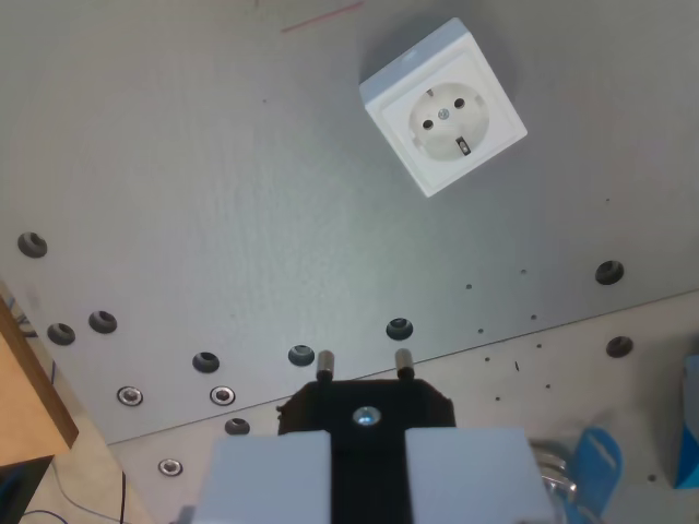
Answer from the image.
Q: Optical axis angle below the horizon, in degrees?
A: 64 degrees
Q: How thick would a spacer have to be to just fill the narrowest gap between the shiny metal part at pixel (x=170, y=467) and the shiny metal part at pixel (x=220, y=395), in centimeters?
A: 6 cm
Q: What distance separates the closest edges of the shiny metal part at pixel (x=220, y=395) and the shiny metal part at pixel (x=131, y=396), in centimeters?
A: 5 cm
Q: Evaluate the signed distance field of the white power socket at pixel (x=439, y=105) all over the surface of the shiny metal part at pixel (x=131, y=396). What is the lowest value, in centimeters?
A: 25 cm
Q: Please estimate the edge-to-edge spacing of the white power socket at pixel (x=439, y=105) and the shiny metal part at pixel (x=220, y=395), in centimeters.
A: 20 cm
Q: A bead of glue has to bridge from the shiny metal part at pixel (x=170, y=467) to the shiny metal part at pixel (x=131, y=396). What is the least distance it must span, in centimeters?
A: 5 cm
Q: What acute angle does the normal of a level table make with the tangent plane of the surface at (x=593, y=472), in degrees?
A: 20 degrees
